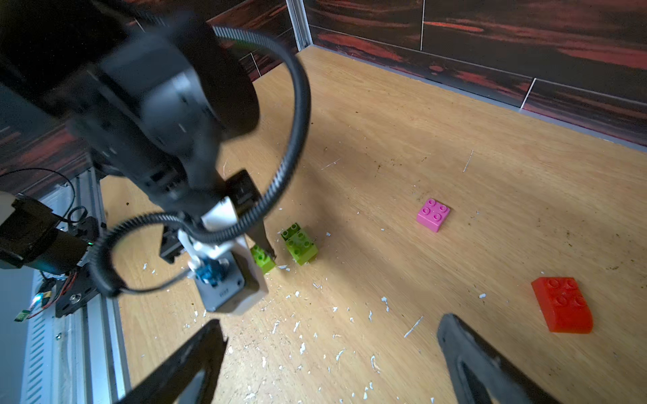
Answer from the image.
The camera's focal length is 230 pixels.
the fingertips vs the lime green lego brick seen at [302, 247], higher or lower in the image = lower
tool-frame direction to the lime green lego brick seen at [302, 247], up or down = down
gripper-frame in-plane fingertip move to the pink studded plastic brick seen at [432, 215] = 5.7 inches right, then 2.7 inches down
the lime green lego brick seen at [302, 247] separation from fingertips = 8.7 inches
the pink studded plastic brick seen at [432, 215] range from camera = 12.2 inches
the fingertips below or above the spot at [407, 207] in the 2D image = below
